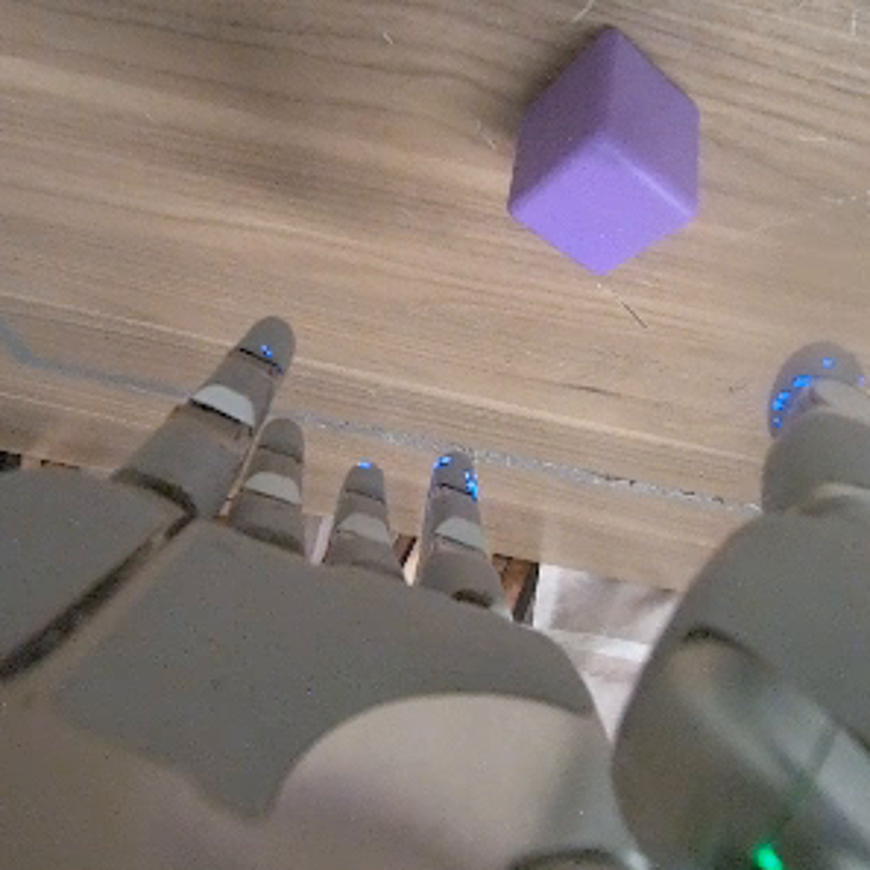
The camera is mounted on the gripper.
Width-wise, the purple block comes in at 5.7cm.
